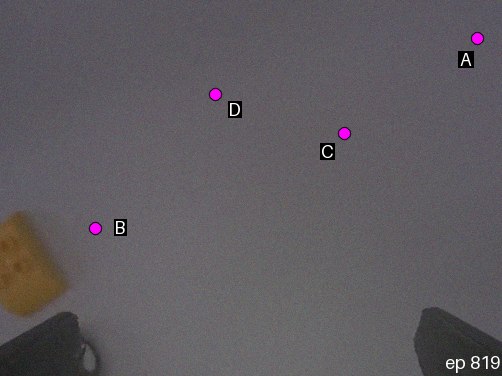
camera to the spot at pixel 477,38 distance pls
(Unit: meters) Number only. 0.264
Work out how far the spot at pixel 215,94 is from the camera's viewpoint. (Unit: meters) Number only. 0.255
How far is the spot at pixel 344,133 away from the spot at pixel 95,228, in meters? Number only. 0.183
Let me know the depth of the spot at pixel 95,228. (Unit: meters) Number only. 0.238
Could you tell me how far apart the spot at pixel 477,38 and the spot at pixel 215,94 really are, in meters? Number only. 0.198
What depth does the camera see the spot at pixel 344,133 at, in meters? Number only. 0.250
